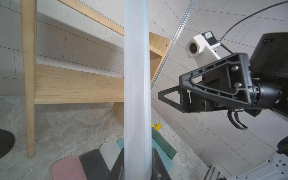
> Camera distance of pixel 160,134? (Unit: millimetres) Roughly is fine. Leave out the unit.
629
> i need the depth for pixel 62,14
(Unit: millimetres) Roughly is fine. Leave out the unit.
418
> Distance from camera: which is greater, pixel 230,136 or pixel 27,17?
pixel 230,136
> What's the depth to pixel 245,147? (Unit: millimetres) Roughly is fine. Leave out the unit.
586
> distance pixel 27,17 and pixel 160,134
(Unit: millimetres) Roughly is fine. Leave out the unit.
664
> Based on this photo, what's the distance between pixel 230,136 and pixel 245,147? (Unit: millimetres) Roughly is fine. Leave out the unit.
79
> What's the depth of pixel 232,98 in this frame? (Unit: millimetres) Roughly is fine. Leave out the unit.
127
